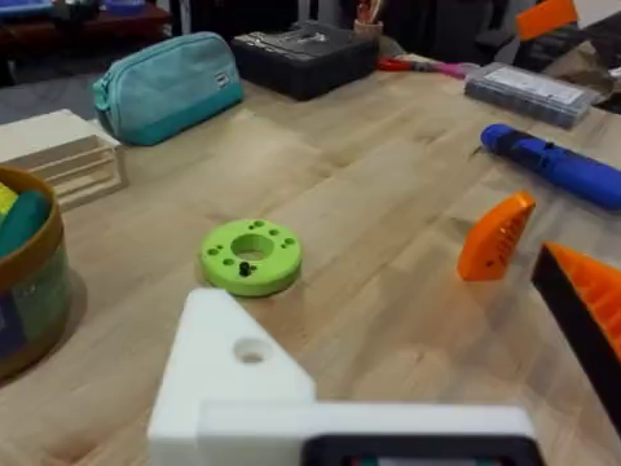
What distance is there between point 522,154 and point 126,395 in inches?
21.31

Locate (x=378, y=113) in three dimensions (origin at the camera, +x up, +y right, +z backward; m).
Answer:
(0.187, 0.106, -0.736)

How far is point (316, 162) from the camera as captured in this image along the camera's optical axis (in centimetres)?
59.5

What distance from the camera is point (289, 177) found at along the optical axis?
0.560 meters

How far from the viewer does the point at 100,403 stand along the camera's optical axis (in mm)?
310

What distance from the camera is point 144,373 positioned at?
0.331m

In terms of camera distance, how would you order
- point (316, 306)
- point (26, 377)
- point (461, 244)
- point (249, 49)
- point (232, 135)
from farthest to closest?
1. point (249, 49)
2. point (232, 135)
3. point (461, 244)
4. point (316, 306)
5. point (26, 377)

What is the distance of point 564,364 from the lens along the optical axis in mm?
369

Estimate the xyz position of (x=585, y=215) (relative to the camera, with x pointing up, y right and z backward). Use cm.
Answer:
(2.0, 32.1, -54.8)

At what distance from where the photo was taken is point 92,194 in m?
0.486

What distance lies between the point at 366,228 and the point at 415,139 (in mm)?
242

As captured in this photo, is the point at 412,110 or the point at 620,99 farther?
the point at 620,99

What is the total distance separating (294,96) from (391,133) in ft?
0.569

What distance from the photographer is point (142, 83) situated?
1.877 feet

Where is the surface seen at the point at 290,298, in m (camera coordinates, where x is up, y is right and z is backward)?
(-0.056, -0.017, -0.401)

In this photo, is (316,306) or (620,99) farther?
(620,99)

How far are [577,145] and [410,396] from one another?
55.5cm

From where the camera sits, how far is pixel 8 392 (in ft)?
1.017

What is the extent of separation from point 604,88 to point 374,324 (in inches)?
57.83

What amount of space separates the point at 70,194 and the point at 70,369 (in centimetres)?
21.6

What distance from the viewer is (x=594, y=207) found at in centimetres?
56.6

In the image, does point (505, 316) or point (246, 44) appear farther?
point (246, 44)

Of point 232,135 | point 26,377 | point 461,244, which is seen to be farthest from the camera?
point 232,135
